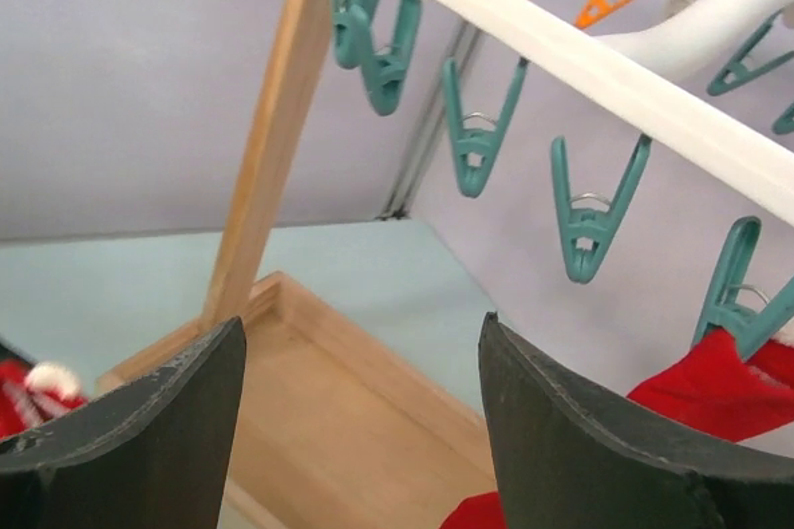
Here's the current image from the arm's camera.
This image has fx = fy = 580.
Query: If this photo were rotated 90 degrees clockwise, would the clipped red sock at x=24, y=395 be above or below the teal clothespin at x=588, y=224?
Result: Above
Query: Cutting the photo along a vertical line between the clipped red sock at x=24, y=395 and the teal clothespin at x=588, y=224, which half, left or right, would the teal clothespin at x=588, y=224 end up in?
Result: Right
